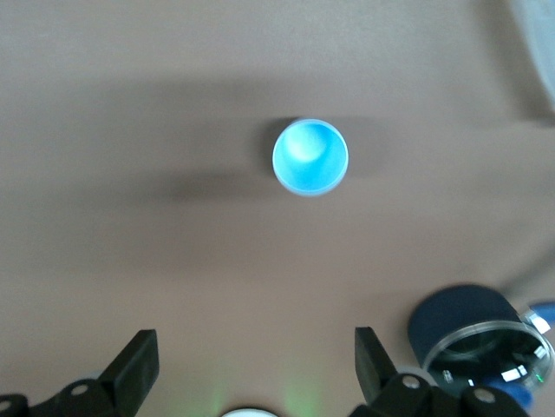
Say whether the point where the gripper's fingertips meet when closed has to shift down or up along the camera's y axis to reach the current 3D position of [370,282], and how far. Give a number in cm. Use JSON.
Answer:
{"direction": "down", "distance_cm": 4.8}

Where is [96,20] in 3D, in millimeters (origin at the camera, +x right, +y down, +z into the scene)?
(-199, -206, 362)

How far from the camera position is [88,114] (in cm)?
40.5

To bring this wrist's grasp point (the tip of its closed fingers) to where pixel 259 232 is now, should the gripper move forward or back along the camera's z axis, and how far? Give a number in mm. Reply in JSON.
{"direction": "forward", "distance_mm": 303}

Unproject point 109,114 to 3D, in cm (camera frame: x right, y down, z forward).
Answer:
(-20.6, -11.6, 40.4)

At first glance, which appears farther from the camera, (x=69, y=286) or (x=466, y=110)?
(x=69, y=286)

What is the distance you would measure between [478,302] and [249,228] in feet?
1.116

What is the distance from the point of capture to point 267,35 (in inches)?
14.32

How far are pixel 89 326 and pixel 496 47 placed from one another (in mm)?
686

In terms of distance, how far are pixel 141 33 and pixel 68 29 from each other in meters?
0.081

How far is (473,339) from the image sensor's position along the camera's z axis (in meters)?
0.442

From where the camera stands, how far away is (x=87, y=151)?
0.424 meters

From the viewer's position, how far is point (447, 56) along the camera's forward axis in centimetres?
36.7

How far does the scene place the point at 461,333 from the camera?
0.436m

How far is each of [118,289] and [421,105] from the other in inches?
19.55

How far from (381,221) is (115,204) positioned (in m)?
0.361

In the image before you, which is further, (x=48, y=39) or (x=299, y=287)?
(x=299, y=287)

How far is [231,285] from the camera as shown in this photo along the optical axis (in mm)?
505

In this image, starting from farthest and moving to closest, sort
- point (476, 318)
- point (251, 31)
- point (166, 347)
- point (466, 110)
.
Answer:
point (166, 347), point (476, 318), point (466, 110), point (251, 31)

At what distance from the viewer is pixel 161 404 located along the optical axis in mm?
627

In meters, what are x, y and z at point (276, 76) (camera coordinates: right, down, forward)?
(-0.004, -0.151, 0.381)

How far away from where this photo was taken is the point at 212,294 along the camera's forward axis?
51.4 centimetres

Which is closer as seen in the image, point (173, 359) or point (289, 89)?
point (289, 89)

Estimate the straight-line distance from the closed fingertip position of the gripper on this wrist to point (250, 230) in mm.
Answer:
305

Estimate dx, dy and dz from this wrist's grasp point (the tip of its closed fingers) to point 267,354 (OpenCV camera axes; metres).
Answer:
(-0.010, 0.185, 0.401)

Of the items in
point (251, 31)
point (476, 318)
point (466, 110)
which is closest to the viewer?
point (251, 31)

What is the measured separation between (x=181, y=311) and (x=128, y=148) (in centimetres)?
26.3
